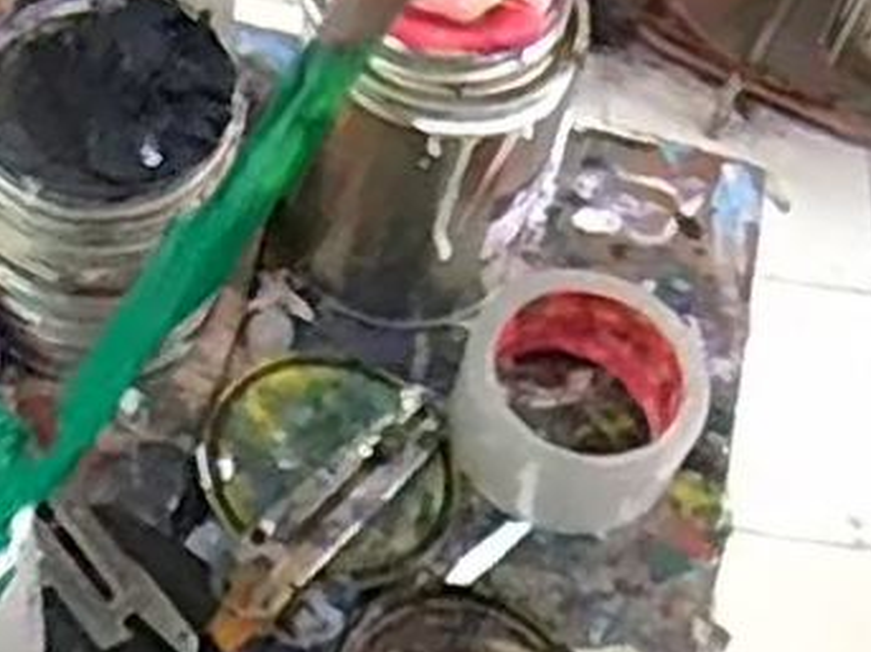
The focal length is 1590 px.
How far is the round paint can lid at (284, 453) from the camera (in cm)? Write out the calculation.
Edge pixels: (195, 469), (451, 467)
Physical span ≈ 10.3 cm
Span in the image = √((451 - 195)² + (469 - 467)²) = 256 px
Depth = focal length × physical span / span in the image = 1590 × 10.3 / 256 = 64.0 cm
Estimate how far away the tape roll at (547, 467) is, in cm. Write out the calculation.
Edge pixels: (579, 269), (579, 536)
Physical span ≈ 10.9 cm
Span in the image = 536 - 269 = 267 px
Depth = focal length × physical span / span in the image = 1590 × 10.9 / 267 = 64.9 cm
